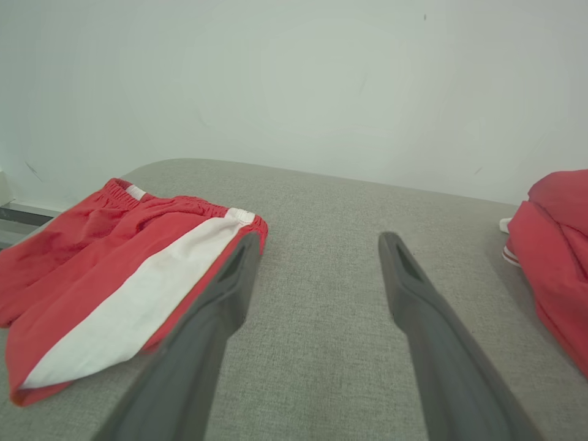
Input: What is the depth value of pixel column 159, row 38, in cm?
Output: 58.0 cm or so.
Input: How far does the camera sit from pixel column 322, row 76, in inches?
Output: The depth is 22.0 in.
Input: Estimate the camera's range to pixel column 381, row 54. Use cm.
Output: Its depth is about 52.4 cm.
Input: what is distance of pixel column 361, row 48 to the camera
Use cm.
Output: It's roughly 52.6 cm from the lens.
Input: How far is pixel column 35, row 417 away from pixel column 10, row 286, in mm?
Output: About 87 mm, straight-line.
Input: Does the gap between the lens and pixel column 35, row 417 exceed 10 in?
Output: No.
